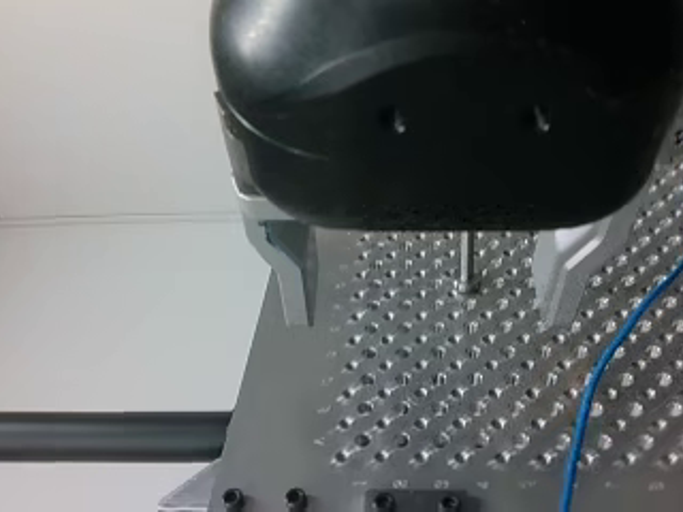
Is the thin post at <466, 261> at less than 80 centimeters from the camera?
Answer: yes
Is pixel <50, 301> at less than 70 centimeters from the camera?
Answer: no
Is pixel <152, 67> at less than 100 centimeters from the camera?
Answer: no
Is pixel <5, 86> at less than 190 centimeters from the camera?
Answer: yes
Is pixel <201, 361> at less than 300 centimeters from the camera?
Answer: yes
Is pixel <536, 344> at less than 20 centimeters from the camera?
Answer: no
